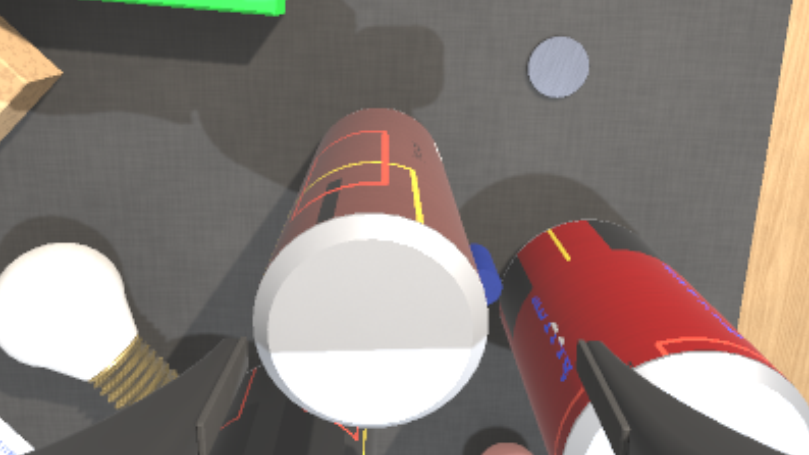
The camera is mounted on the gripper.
Operator: Distance from the end of the fingers to the can seen at (655, 339), please. (in cm) Just the number.
Robot: 8.2
Operator: Please report the distance between the fingertips and the can seen at (371, 280). (in cm) Just the number.
Robot: 2.0
Operator: Do we move right or left to line up with the coin seen at (557, 66)?
Robot: right
Operator: What is the forward (approach-axis) distance from the jaw tips to the coin seen at (557, 66)? (in cm) Just the number.
Robot: 13.2
